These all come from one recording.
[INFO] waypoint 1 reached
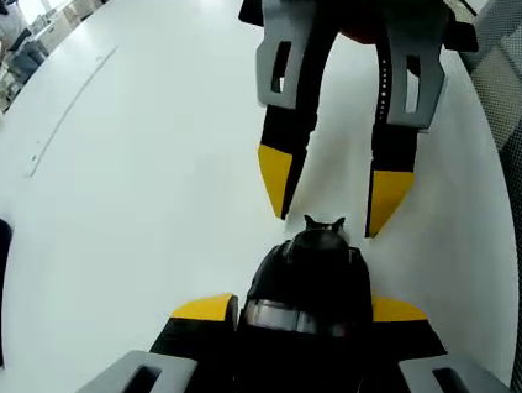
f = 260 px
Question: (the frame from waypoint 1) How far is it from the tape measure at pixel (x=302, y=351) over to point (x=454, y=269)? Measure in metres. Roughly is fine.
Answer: 0.13 metres

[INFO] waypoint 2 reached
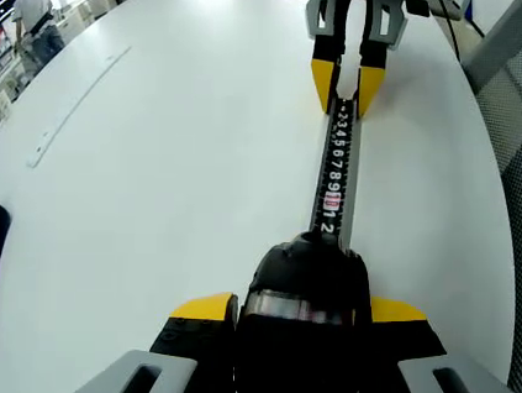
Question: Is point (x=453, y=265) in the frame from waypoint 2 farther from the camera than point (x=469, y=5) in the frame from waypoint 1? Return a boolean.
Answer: False

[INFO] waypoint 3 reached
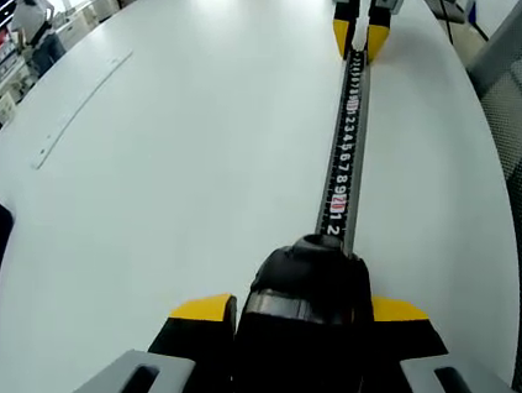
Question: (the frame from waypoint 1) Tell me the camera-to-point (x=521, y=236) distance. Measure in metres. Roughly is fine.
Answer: 0.14 metres

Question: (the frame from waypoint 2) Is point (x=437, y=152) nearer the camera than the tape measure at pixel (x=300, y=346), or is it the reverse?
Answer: The tape measure at pixel (x=300, y=346)

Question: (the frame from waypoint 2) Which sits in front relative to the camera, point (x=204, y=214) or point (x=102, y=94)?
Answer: Point (x=204, y=214)

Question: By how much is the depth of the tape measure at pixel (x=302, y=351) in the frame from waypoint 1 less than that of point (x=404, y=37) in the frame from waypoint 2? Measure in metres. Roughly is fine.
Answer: 0.21 metres

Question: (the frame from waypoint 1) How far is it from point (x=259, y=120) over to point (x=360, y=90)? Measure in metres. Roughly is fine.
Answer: 0.10 metres

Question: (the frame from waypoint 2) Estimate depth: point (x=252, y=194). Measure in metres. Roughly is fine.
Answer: 0.20 metres

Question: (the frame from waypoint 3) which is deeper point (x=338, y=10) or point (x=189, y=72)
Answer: Point (x=189, y=72)

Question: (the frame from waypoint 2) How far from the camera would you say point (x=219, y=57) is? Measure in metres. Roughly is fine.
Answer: 0.32 metres

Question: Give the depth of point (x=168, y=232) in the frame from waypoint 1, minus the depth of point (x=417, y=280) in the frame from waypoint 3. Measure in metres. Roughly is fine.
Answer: 0.05 metres

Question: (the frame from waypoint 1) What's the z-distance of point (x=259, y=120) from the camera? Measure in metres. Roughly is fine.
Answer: 0.22 metres

